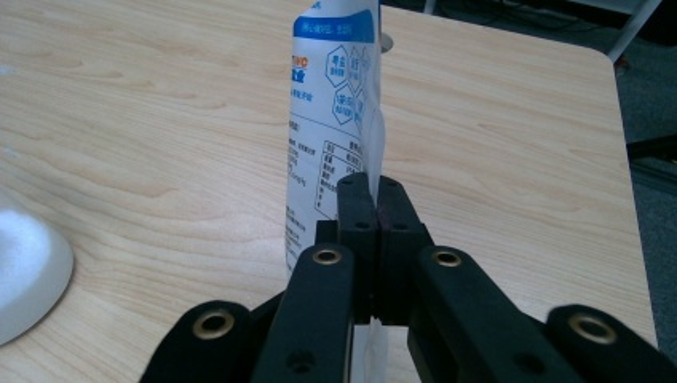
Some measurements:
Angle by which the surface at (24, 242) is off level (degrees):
39°
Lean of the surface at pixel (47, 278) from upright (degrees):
4°
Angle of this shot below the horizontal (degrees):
54°
